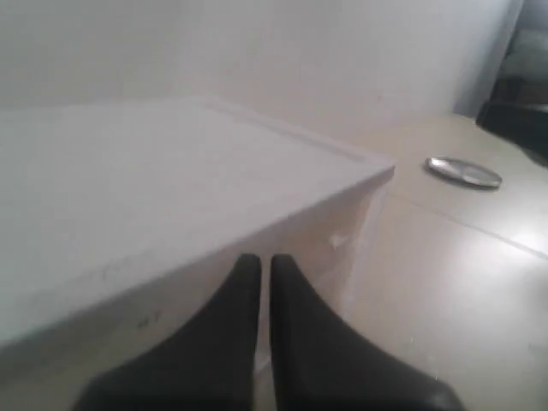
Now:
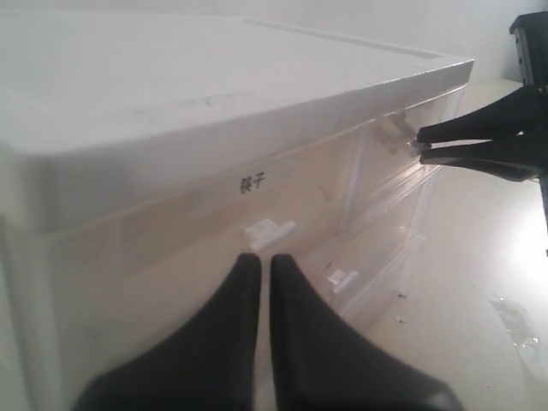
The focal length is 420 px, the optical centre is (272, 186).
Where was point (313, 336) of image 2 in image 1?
on the gripper
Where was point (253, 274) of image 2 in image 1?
on the gripper
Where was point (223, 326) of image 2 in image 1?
on the gripper
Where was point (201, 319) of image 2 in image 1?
on the gripper
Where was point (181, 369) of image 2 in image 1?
on the gripper
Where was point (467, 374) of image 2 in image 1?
out of view
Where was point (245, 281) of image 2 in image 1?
on the gripper
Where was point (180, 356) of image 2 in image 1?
on the gripper
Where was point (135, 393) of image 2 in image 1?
on the gripper
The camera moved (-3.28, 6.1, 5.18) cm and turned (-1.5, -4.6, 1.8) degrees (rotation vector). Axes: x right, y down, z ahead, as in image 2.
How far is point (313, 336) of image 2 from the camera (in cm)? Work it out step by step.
Same point in image 1: it moves with the camera, so can't triangulate
Depth by eye ≈ 7.1 cm
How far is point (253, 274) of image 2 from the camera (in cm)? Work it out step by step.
Same point in image 1: it moves with the camera, so can't triangulate
Depth by eye ≈ 10.0 cm
